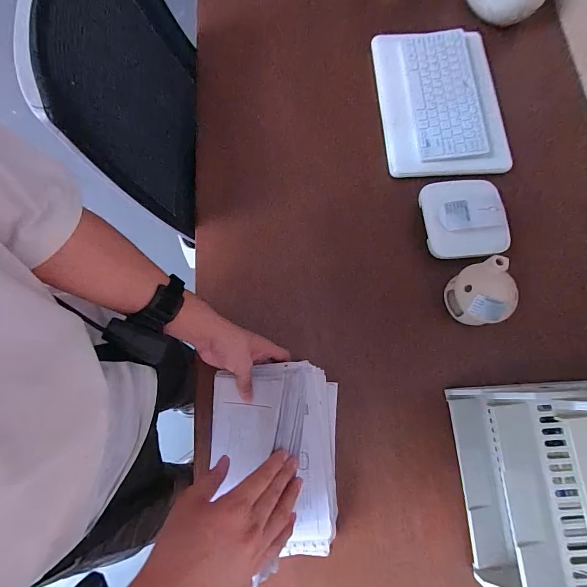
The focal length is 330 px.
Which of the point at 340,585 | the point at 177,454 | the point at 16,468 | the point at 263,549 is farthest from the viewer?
the point at 177,454

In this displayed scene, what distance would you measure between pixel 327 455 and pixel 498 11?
3.040 ft

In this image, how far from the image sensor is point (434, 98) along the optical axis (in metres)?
0.62

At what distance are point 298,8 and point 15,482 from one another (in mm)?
727

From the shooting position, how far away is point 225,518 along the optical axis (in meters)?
0.30

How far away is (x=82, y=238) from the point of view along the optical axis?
1.084 feet

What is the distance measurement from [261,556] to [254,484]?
62 mm

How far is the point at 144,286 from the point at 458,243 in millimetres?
477

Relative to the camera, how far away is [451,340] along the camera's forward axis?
1.816 ft

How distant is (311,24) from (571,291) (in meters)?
0.65

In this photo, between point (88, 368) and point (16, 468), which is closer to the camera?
point (16, 468)

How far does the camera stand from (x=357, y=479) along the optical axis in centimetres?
53.7

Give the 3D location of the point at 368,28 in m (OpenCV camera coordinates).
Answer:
(0.152, -0.532, 0.673)

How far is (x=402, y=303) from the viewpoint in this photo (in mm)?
602

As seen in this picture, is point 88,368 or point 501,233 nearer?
point 88,368

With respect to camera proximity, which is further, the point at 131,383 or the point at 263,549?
the point at 131,383

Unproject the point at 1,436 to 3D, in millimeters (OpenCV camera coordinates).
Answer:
(-207, 101, 237)

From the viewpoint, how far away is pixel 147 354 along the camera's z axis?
404 millimetres

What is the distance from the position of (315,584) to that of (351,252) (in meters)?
0.54

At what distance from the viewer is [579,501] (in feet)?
1.28

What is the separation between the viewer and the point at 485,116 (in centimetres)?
61.3

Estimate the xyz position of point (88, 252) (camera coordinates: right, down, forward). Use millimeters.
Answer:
(-206, -41, 336)

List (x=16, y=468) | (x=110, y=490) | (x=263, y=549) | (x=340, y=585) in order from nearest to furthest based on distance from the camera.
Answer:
(x=16, y=468) < (x=263, y=549) < (x=110, y=490) < (x=340, y=585)
